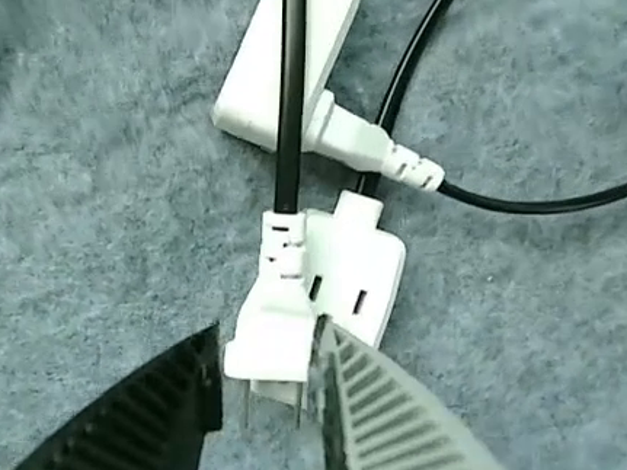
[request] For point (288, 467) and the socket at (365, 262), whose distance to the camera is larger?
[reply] point (288, 467)
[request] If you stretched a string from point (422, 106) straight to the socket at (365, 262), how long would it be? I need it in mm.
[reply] 46 mm
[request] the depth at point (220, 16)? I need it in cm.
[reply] 17.0 cm
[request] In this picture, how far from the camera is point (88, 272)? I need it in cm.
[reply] 17.3 cm
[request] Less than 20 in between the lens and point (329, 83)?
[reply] yes
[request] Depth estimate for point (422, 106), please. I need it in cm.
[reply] 17.7 cm
